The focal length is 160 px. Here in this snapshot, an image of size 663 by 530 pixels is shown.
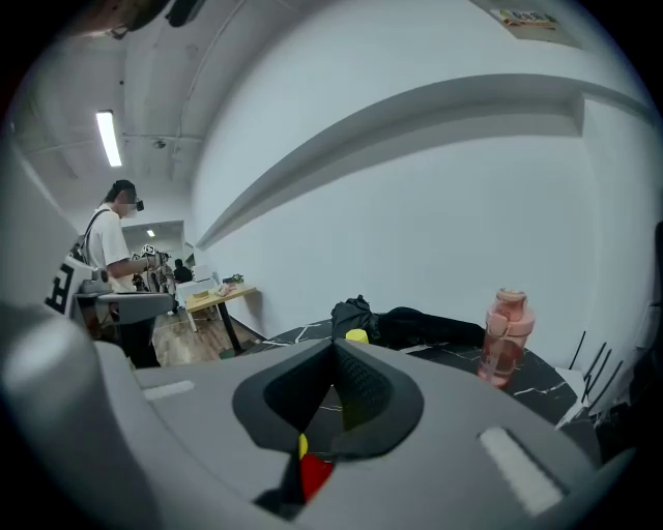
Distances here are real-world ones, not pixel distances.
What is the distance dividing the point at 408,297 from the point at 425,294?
0.232 ft

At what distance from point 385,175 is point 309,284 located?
0.726m

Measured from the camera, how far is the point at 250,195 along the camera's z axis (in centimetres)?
106.9

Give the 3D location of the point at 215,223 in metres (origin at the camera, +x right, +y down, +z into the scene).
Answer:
(-1.410, -0.476, 1.584)

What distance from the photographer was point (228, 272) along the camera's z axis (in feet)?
6.380

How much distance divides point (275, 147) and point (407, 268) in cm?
89.6

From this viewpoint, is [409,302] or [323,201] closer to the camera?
[409,302]

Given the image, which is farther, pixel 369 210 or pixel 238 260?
pixel 238 260

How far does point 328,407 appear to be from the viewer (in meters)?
0.223

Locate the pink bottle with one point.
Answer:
(507, 333)

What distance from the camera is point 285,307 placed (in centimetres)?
118.3

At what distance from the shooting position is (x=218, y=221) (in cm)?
151.8

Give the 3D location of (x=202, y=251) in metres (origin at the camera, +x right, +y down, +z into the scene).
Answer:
(-3.030, -0.270, 2.984)

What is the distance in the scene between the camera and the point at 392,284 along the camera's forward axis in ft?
2.127

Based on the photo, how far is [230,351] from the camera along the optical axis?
1.379 metres

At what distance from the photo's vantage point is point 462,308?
486 millimetres

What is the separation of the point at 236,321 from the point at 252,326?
59.9 cm

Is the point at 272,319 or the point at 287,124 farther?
the point at 272,319
